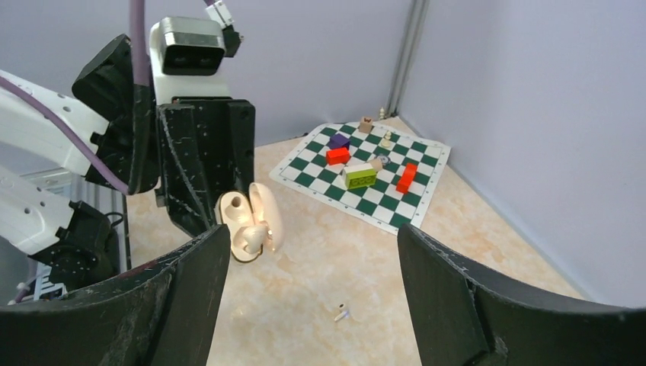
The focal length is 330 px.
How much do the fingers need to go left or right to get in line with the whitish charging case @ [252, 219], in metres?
0.05 m left.

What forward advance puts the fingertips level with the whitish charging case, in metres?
0.05 m.

